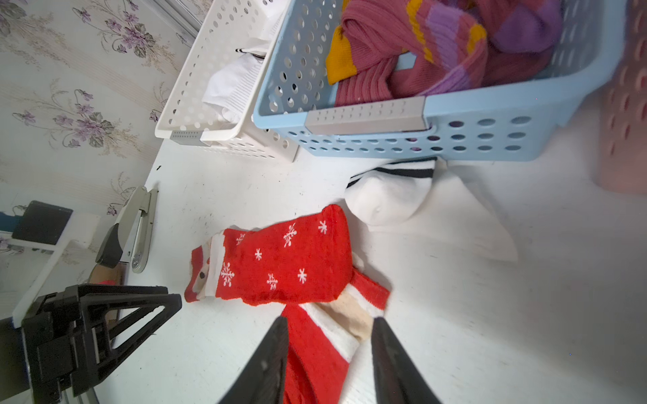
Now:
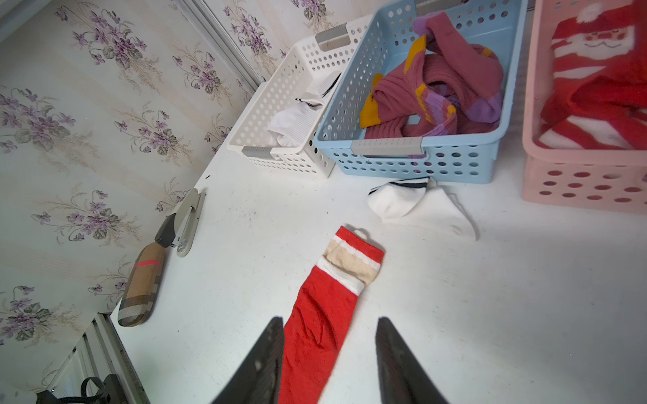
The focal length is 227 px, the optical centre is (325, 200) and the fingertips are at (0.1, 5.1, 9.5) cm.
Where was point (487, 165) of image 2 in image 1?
[539, 135]
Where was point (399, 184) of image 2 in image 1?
[390, 171]
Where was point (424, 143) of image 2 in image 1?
[429, 111]
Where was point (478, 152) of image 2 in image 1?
[528, 115]
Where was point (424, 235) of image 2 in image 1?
[433, 250]
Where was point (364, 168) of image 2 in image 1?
[336, 148]
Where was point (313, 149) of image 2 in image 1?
[260, 128]
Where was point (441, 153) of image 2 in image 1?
[459, 121]
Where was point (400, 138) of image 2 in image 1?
[385, 103]
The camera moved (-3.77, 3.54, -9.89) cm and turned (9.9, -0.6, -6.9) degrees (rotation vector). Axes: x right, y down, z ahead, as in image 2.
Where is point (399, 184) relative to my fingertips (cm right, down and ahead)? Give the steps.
Same point in image 1: (390, 171)
Lens distortion: small
With the camera's turn undone = (390, 171) rotated by (-9.9, 0.6, 6.9) degrees = (393, 218)
Shift in y = 218 - 184 = 34 px
Pixels from centre = 218 - 200 = 18 px
Depth = (focal length * move down - pixels from centre * move ahead) / shift = (227 * 3.54 - 18 * (-9.89)) / 34 = (803.58 - (-178.02)) / 34 = 981.6 / 34 = 28.9 cm
Right of the camera = (x - centre x) * depth / focal length = (399 - 325) * 28.9 / 227 = 9.4 cm
Down from the camera = (y - centre y) * depth / focal length = (184 - 200) * 28.9 / 227 = -2.0 cm
From the fingertips = (right, down, depth) - fingertips = (9.4, -2.0, 28.9) - (0.1, 5.1, 9.5) = (9.3, -7.1, 19.4) cm
Would closing now pinch that exact spot? no
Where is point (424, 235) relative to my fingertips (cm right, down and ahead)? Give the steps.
Same point in image 1: (433, 250)
Lens distortion: small
With the camera's turn undone = (433, 250) rotated by (-9.9, 0.6, 6.9) degrees = (433, 307)
Shift in y = 307 - 235 = 72 px
Pixels from centre = 307 - 200 = 107 px
Depth = (focal length * move down - pixels from centre * move ahead) / shift = (227 * 3.54 - 107 * (-9.89)) / 72 = (803.58 - (-1058.23)) / 72 = 1861.81 / 72 = 25.9 cm
Right of the camera ≈ 11.3 cm
Down from the camera ≈ 3.7 cm
From the fingertips = (right, down, depth) - fingertips = (11.3, 3.7, 25.9) - (0.1, 5.1, 9.5) = (11.2, -1.4, 16.4) cm
Would closing now pinch that exact spot? no
